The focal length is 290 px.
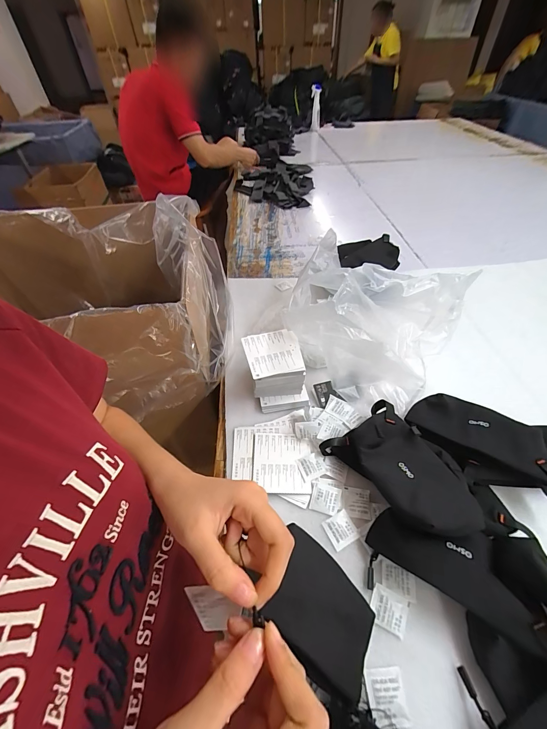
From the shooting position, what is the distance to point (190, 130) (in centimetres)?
136.7

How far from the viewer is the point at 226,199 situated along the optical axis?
2.057m

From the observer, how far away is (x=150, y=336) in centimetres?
49.1

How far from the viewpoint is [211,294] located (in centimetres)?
60.6

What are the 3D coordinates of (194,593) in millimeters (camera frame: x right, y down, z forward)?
(-63, 185, 237)

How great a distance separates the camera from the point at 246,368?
2.001 feet

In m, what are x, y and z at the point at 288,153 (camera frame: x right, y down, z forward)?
(0.098, -1.382, 1.927)

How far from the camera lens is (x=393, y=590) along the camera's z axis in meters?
0.368

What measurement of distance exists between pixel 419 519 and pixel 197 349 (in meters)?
0.434

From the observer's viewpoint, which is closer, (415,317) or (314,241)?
(415,317)

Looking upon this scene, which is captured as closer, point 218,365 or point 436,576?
point 436,576

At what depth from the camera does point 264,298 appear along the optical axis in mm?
791

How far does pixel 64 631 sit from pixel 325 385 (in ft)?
1.539

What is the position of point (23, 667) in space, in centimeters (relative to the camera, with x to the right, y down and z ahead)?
(-12.3, 14.8, 14.4)

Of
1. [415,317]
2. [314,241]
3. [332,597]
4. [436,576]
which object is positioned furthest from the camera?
[314,241]

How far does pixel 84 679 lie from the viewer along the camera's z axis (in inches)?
6.51

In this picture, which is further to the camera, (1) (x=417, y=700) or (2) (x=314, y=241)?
(2) (x=314, y=241)

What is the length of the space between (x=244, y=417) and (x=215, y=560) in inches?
13.95

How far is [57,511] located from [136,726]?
0.482 feet

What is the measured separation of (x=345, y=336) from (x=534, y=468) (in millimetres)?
325

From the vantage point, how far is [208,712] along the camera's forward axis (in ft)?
0.485

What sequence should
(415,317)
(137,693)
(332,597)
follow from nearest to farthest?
1. (137,693)
2. (332,597)
3. (415,317)

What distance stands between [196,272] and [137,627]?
516mm
